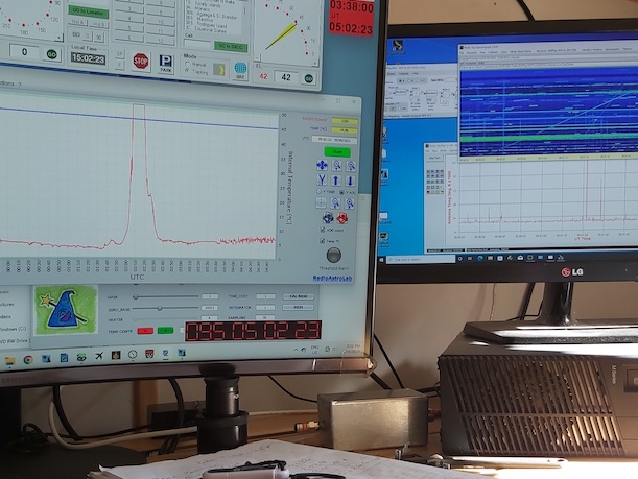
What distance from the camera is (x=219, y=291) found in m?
0.94

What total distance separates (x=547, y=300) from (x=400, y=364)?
0.36 meters

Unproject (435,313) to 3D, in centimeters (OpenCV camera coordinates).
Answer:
(22, 14, 145)

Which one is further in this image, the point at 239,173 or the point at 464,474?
the point at 239,173

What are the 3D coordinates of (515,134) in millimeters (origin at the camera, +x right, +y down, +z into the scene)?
(271, -145, 1049)

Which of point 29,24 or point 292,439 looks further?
point 292,439

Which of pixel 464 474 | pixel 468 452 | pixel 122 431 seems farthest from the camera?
pixel 122 431

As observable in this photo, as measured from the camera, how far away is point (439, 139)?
1060mm

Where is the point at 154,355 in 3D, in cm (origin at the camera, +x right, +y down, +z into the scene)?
(-20, 14, 92)

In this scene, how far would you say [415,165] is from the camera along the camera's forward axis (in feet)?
3.49

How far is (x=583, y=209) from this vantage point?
1041mm

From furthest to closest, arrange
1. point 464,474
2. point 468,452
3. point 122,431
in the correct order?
point 122,431 > point 468,452 > point 464,474

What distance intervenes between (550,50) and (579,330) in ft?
1.26

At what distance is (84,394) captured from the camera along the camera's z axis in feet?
3.70

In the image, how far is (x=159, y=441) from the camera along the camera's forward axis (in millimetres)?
1063

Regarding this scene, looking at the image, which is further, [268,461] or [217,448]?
[217,448]

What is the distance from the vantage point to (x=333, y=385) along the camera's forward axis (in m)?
1.33

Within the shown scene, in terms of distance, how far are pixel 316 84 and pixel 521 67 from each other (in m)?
0.29

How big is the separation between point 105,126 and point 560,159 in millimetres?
595

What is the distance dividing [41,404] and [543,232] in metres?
0.75

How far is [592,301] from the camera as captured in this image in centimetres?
160

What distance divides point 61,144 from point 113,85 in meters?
0.09

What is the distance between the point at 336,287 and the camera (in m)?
0.99
